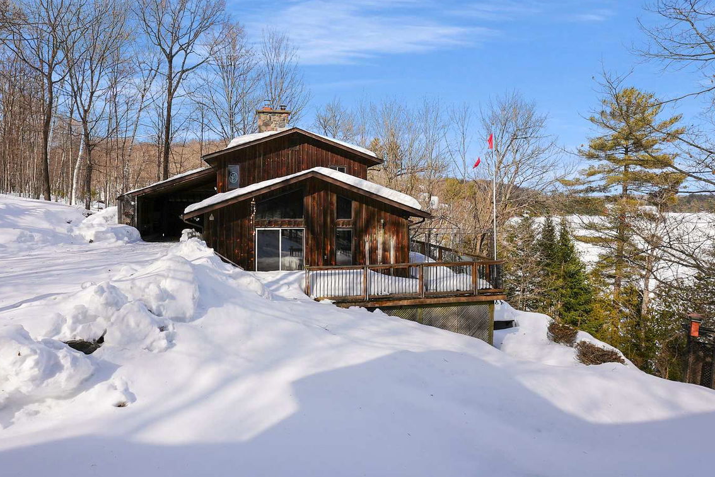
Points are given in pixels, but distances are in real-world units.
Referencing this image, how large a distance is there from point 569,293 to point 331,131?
21101 mm

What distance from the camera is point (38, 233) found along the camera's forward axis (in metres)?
16.6

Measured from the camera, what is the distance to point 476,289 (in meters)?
13.7

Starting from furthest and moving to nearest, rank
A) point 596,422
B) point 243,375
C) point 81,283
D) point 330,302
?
point 330,302 > point 81,283 > point 596,422 > point 243,375

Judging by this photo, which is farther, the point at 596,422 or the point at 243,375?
the point at 596,422

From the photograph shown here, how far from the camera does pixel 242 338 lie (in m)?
6.68

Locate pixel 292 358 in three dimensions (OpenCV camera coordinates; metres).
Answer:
(-0.97, 1.73, 6.39)

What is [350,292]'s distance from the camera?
12.8 meters

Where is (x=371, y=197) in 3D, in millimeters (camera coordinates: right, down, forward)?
(421, -1457, 15167)

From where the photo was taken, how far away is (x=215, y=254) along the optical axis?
1261 cm

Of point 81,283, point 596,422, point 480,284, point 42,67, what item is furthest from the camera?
point 42,67

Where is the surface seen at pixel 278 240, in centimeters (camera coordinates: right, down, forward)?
(-285, 5, 1524)

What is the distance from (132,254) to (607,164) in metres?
28.1

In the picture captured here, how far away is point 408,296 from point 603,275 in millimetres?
17884

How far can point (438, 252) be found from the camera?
56.4 feet

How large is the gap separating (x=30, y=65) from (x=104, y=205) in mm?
16855

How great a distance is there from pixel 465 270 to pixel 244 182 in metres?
9.29

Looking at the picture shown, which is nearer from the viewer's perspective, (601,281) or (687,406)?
(687,406)

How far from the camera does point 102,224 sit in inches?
747

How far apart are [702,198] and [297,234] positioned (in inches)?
424

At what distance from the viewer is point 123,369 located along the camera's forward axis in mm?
5125

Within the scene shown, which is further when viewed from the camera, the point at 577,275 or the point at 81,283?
the point at 577,275

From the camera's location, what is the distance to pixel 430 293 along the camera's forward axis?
13380mm
